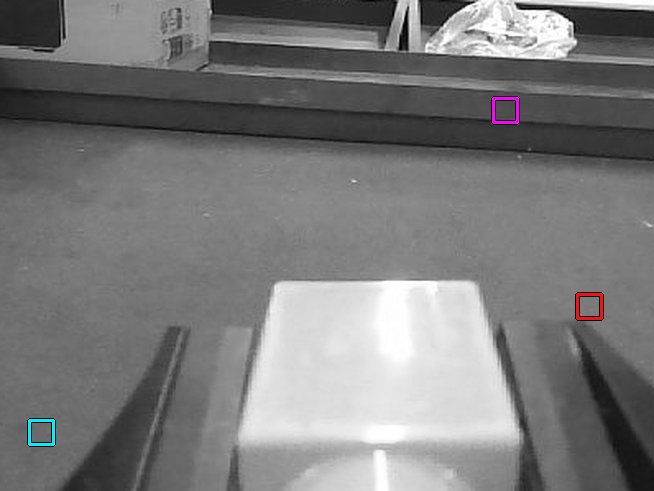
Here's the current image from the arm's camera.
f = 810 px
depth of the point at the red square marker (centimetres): 64.8
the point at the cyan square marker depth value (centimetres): 51.7
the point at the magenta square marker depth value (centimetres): 89.4
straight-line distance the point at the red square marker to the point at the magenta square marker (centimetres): 31.6
